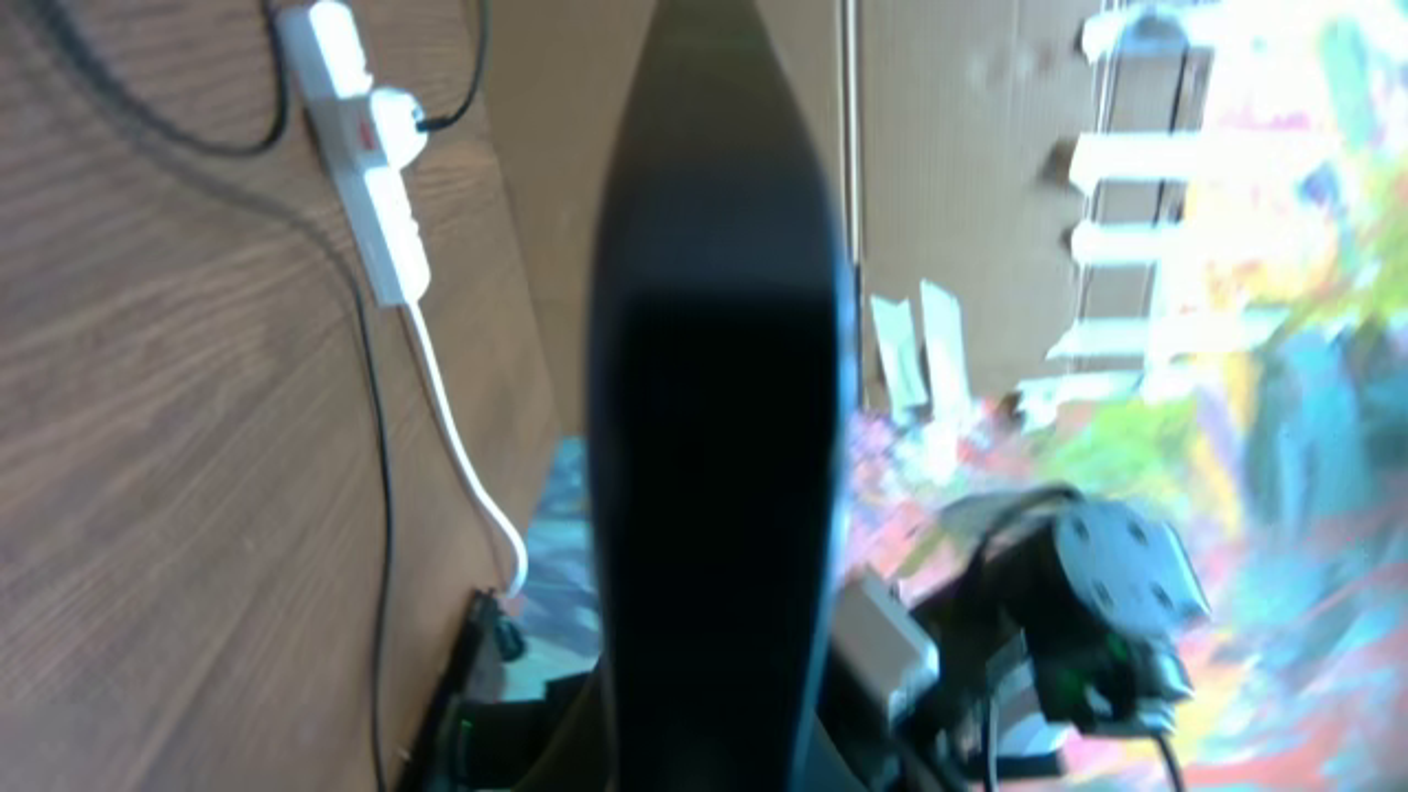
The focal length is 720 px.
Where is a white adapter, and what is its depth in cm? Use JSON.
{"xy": [368, 117], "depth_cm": 46.7}
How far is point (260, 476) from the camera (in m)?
0.395
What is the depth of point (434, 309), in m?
0.654
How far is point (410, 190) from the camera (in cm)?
62.9
